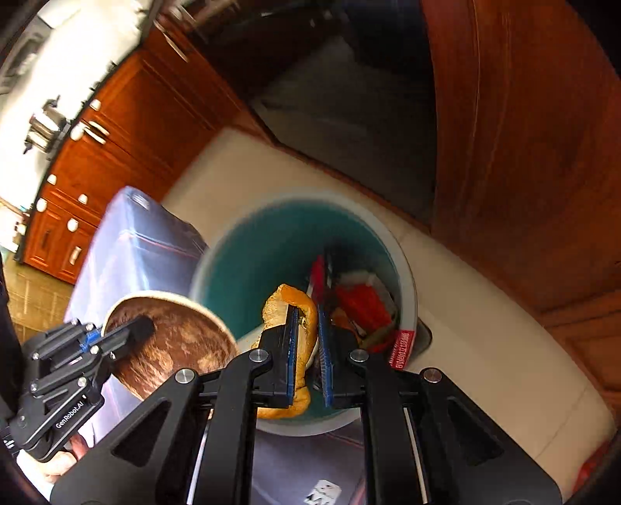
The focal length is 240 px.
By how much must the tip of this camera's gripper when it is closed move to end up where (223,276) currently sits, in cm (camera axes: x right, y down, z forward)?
(-10.5, -0.7, 15.4)

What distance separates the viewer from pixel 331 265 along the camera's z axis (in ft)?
1.03

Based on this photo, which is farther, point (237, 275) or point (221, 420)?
point (237, 275)

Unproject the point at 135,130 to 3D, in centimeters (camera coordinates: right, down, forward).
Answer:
(-77.4, -54.7, 76.8)

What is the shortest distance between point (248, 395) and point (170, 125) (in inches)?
47.54

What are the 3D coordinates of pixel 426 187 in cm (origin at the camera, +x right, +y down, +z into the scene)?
(21.3, -11.7, 38.5)

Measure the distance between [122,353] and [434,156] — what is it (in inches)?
16.39

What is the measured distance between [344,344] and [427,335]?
421mm

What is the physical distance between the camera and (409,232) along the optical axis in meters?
0.56

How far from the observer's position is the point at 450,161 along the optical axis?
26.8 centimetres

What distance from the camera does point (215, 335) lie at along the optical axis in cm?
14.8

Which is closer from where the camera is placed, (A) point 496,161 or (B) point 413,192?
(A) point 496,161

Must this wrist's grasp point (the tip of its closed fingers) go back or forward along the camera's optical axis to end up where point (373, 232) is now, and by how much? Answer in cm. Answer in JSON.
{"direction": "forward", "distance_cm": 6.8}

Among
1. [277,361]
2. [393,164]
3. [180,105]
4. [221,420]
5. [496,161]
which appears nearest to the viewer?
[221,420]

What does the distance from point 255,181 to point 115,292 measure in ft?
2.28

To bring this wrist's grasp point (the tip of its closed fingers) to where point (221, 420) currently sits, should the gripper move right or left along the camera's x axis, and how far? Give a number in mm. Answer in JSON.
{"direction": "left", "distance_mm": 25}

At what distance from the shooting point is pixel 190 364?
154mm

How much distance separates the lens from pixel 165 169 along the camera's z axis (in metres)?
0.99

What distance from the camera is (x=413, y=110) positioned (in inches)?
9.63

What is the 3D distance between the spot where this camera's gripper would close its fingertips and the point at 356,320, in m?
0.20

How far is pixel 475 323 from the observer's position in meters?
0.42

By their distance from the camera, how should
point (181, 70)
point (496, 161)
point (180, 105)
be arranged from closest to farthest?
point (496, 161), point (181, 70), point (180, 105)

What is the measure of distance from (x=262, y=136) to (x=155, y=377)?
0.82 metres

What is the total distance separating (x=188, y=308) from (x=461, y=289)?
0.53 meters

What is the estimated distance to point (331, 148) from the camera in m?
0.54

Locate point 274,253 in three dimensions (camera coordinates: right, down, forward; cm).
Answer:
(-4.5, 0.0, 32.0)

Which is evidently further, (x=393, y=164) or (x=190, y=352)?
(x=393, y=164)
